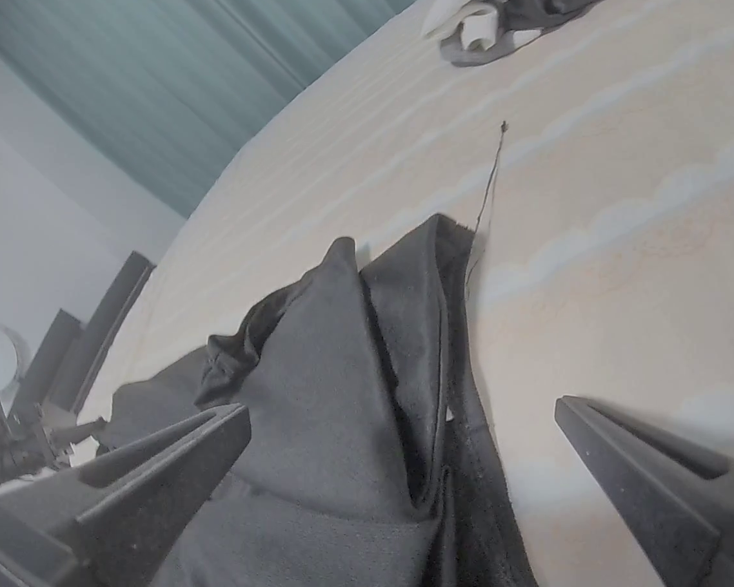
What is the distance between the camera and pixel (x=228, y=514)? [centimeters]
16.3
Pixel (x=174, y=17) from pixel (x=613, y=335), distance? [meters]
2.112
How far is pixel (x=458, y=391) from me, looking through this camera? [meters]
0.120
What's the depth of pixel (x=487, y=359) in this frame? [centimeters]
12.2
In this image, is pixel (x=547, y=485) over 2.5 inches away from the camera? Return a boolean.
true
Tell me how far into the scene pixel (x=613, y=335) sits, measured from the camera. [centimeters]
9.1
